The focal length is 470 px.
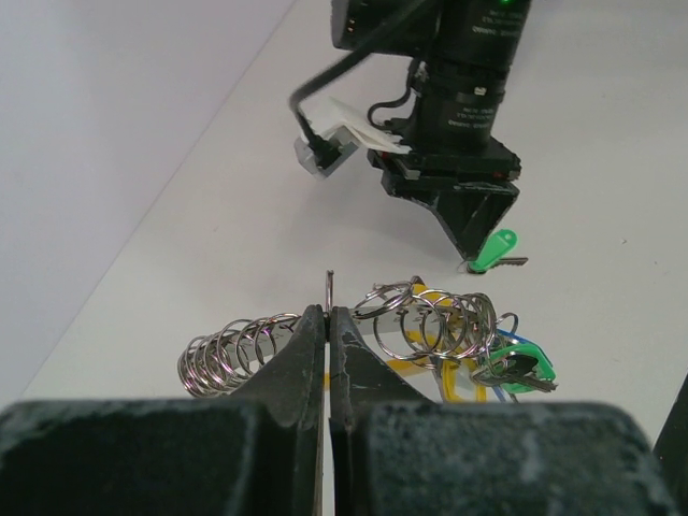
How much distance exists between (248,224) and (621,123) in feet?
1.370

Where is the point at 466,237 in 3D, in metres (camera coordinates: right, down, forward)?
(0.097, -0.017, 0.373)

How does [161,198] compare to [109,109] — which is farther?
[161,198]

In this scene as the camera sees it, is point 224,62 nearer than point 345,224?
No

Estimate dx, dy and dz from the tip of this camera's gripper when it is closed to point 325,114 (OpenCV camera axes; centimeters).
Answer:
(-0.8, -11.5, 16.5)

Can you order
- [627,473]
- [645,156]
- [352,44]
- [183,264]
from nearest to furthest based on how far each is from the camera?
[627,473], [352,44], [645,156], [183,264]

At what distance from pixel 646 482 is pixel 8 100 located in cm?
71.6

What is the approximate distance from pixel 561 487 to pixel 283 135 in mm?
650

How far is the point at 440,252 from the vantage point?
0.440 meters

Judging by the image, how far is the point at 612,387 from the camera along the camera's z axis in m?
0.325

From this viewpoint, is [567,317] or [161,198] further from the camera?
[161,198]

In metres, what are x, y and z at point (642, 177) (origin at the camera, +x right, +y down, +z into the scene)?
(0.243, -0.065, 0.380)

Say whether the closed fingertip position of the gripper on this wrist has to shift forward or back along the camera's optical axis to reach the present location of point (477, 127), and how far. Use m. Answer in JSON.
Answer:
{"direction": "forward", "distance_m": 0.162}

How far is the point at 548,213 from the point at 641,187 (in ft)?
0.233

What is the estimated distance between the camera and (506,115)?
1.553 feet

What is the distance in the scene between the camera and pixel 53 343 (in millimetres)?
689

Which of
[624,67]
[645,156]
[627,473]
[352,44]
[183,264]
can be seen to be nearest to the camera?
[627,473]

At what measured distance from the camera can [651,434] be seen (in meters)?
0.303

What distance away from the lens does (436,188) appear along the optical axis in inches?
12.77

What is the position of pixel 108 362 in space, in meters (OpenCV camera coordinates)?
(-0.315, 0.140, 0.608)

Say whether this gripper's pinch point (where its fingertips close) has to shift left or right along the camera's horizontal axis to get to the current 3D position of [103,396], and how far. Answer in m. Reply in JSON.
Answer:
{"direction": "left", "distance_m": 0.303}

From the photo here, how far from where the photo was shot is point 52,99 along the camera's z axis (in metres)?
0.592

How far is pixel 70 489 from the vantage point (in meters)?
0.030

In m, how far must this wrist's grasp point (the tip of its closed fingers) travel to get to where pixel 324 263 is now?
0.355

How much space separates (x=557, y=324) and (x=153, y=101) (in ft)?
2.048

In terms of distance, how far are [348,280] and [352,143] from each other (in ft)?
0.632

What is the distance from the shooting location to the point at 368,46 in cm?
27.8
